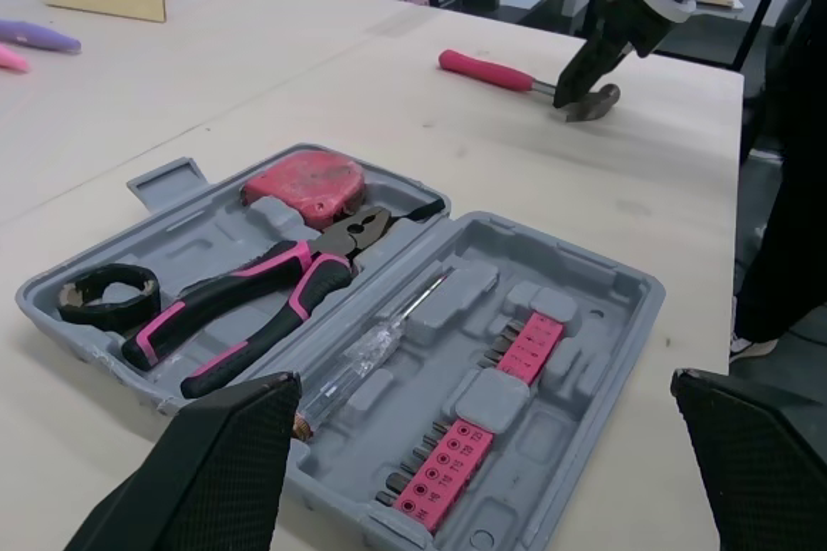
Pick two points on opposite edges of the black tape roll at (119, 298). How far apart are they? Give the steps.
Physical size ≈ 4.2 cm
Edges: (62, 290), (159, 304)
Size in pixels = √((159 − 62)² + (304 − 290)²) = 98 px
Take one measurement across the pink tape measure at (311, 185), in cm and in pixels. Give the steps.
Physical size ≈ 6.2 cm
Edges: (266, 169), (359, 203)
Size in pixels = √((359 − 266)² + (203 − 169)²) = 99 px
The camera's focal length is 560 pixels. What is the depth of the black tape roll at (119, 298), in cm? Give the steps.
Depth = focal length × physical size ÷ size in pixels = 560 × 4.2 ÷ 98 = 24.0 cm
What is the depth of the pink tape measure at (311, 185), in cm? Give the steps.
Depth = focal length × physical size ÷ size in pixels = 560 × 6.2 ÷ 99 = 35.1 cm
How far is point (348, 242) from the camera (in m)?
0.29
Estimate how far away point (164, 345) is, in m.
0.23
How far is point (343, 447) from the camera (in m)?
0.21
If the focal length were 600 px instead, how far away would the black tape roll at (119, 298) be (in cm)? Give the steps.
Depth = focal length × physical size ÷ size in pixels = 600 × 4.2 ÷ 98 = 25.7 cm
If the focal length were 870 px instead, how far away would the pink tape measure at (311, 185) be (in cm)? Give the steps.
Depth = focal length × physical size ÷ size in pixels = 870 × 6.2 ÷ 99 = 54.5 cm
